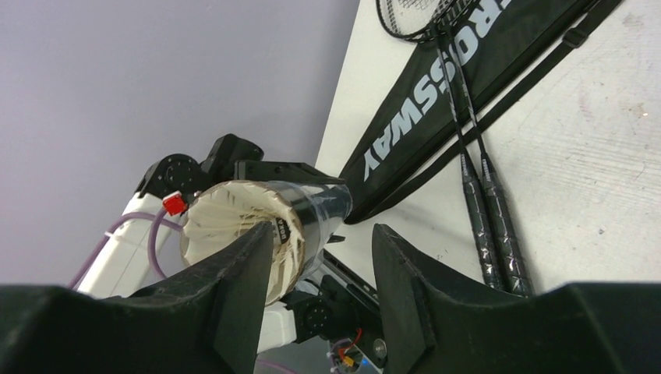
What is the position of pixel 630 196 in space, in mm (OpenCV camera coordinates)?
(302, 10, 332)

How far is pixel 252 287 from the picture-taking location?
0.104 metres

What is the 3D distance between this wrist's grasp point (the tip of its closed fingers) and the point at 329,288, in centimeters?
53.9

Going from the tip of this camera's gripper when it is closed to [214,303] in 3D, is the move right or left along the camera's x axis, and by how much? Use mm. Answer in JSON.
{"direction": "left", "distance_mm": 21}

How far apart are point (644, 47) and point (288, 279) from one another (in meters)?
0.419

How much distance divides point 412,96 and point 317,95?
27.1 centimetres

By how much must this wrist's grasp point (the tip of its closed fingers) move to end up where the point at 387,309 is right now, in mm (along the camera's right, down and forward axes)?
(23, 23, -37)

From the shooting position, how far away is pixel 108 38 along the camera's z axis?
0.559 meters

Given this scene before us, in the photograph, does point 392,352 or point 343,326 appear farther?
point 343,326

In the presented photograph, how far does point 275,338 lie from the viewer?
48.7 centimetres

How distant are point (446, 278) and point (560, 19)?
1.454ft

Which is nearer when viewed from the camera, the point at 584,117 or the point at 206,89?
the point at 584,117

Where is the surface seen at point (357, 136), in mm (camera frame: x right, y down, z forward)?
(58, -97, 663)

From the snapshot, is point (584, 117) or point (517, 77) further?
point (517, 77)

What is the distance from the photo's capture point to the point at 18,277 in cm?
58.0

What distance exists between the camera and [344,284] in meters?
0.641

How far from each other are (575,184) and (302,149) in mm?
543

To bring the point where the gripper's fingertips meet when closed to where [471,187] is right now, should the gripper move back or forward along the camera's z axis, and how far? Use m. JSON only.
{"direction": "forward", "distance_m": 0.289}

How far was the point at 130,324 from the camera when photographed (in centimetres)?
4.5

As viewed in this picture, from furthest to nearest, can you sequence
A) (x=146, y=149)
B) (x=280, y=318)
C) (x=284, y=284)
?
(x=146, y=149)
(x=280, y=318)
(x=284, y=284)

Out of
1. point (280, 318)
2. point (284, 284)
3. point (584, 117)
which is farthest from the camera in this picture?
point (280, 318)

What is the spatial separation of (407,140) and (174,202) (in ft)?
1.195

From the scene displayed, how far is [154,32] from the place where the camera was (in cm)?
58.7

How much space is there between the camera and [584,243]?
1.173 ft

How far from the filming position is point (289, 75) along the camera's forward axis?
72.7 centimetres

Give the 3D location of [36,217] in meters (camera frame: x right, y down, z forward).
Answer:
(-0.503, 0.054, 0.575)

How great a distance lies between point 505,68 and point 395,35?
22.4 centimetres
